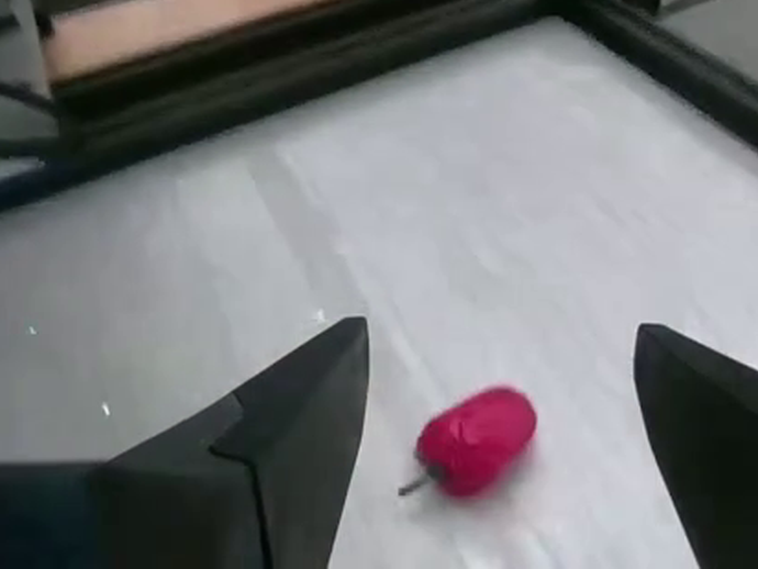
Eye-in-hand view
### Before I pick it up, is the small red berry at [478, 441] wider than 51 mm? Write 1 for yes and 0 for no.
0

